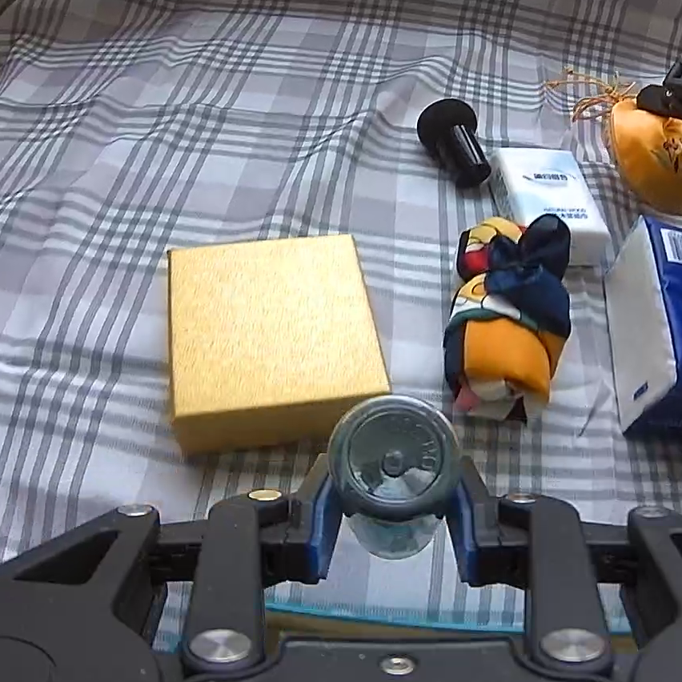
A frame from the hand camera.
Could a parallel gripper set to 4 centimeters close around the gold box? no
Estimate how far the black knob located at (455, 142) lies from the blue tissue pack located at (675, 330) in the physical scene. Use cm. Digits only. 17.9
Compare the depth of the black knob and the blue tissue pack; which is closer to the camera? blue tissue pack
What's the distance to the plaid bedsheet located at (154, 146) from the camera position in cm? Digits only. 33.6
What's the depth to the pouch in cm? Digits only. 31.1
